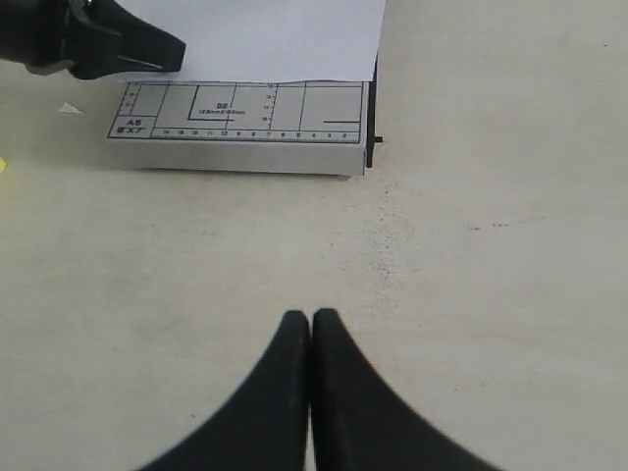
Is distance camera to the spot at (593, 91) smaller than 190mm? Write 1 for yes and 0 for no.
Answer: 0
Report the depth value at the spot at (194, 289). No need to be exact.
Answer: 308mm.
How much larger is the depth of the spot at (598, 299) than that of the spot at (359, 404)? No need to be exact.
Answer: 204mm.
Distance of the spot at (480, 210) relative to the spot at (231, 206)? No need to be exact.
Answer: 168mm.
